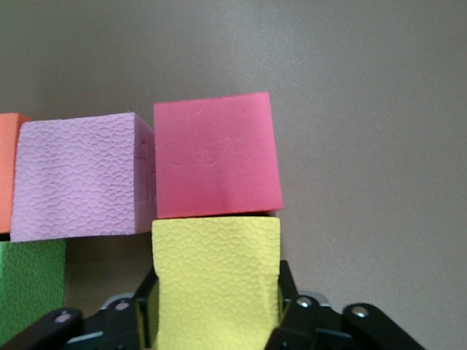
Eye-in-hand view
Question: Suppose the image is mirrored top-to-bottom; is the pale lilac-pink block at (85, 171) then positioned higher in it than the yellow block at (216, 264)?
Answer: no

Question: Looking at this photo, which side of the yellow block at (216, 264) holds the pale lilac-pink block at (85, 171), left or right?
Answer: left

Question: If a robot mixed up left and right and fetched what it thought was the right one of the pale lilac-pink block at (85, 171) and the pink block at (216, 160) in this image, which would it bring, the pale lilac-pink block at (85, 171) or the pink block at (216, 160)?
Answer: the pale lilac-pink block

